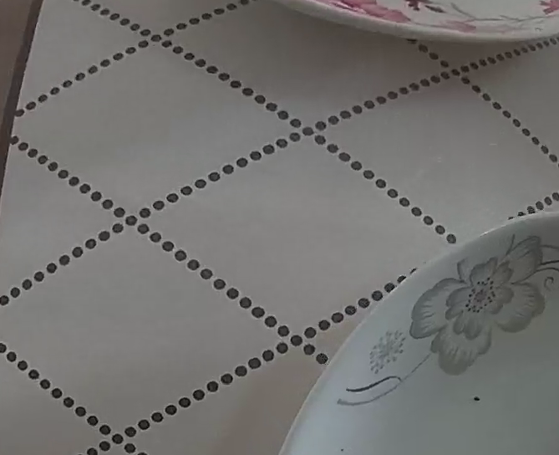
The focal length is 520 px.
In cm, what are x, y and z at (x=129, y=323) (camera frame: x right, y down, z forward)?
(-6.0, 3.6, 19.4)

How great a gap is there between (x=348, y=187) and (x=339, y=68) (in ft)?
0.190

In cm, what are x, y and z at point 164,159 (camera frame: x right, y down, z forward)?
(-4.7, -3.0, 20.9)

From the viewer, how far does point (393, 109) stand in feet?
0.737

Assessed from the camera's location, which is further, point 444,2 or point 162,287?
point 444,2

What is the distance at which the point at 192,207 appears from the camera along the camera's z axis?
206mm

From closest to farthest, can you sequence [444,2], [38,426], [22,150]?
1. [38,426]
2. [22,150]
3. [444,2]

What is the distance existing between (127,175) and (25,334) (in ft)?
0.256

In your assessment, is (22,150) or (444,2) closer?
(22,150)

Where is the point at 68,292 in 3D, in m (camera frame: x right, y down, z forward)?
(-0.085, 0.023, 0.194)

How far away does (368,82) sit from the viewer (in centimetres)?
22.6

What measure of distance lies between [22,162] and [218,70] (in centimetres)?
9.4

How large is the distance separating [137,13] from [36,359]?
0.163 m

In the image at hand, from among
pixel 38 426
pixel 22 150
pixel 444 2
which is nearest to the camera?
pixel 38 426

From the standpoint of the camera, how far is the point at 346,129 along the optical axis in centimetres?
22.0

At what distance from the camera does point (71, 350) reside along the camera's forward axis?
0.621 feet

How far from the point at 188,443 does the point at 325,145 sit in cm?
13.6

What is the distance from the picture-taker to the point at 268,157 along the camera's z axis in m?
0.214

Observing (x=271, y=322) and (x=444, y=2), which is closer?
(x=271, y=322)

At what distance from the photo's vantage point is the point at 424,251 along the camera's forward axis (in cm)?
21.2

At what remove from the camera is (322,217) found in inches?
8.29

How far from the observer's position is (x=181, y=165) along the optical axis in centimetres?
20.9

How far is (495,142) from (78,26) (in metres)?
0.200
